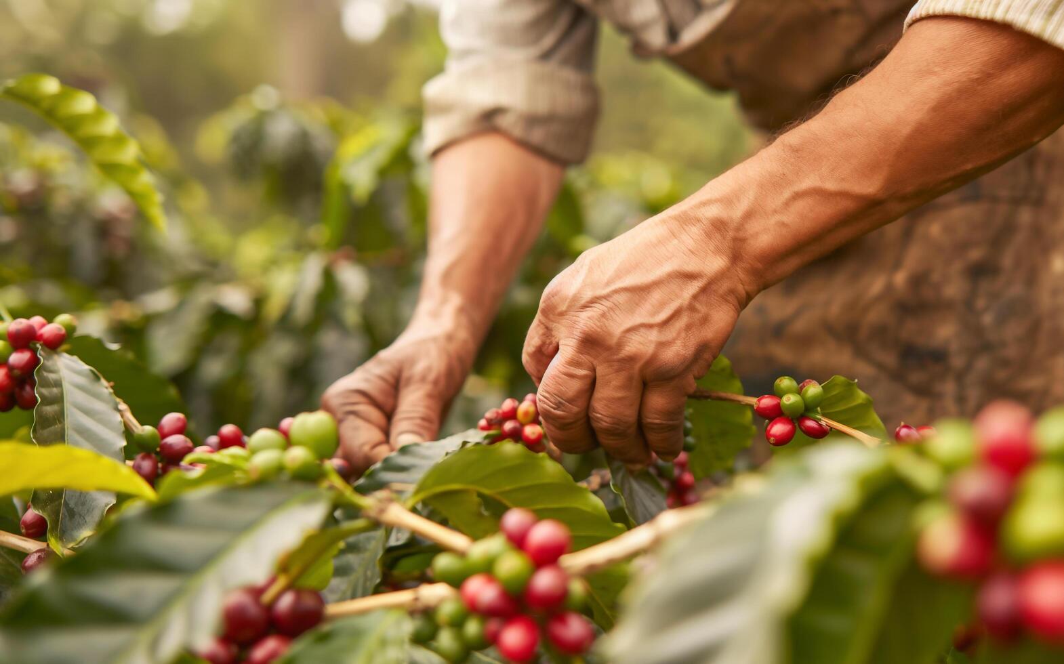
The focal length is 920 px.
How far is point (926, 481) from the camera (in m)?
0.21
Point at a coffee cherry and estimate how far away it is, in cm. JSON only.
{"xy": [1006, 436], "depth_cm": 20.7}
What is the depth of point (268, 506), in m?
0.27
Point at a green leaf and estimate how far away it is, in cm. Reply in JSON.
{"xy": [78, 429], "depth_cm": 37.8}
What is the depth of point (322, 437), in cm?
30.9
